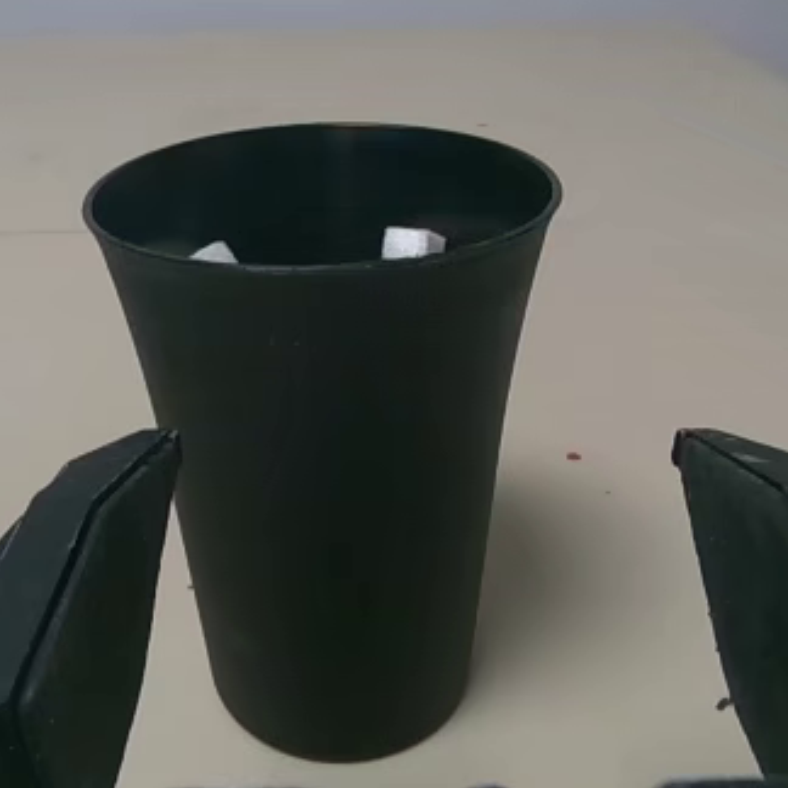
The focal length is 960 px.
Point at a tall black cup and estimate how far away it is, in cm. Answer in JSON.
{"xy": [331, 378], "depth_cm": 15.8}
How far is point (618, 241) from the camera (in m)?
0.491
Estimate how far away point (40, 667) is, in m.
0.083
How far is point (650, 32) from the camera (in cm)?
102.9
